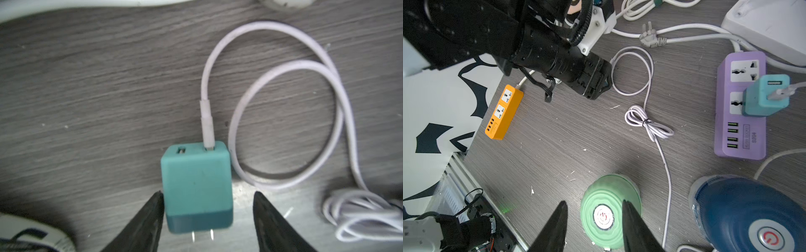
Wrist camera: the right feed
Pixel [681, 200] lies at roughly 24.7 cm from the camera.
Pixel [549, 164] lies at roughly 36.6 cm from the camera.
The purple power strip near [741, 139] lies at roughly 20.8 cm from the camera.
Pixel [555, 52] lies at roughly 18.3 cm from the camera.
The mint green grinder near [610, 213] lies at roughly 18.1 cm from the camera.
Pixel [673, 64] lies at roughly 29.1 cm from the camera.
